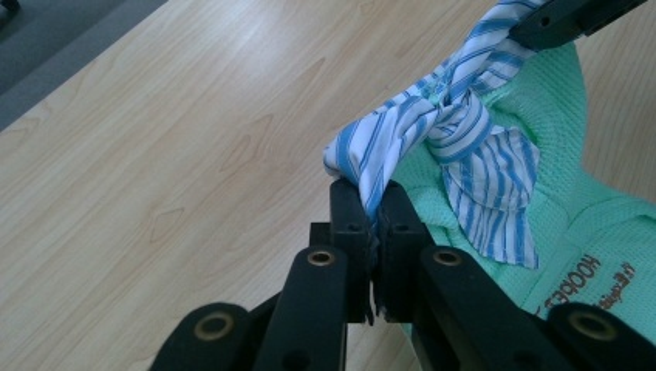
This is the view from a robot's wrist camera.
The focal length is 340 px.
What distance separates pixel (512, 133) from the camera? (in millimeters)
129 millimeters, roughly.

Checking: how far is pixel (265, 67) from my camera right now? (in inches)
The camera is 12 inches from pixel (265, 67).

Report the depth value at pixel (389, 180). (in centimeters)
Maybe 10 centimeters.

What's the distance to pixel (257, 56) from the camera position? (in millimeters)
Approximately 299 millimeters.

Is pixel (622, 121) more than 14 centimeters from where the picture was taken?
Yes.

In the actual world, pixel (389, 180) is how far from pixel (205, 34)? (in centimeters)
About 29 centimeters, straight-line.

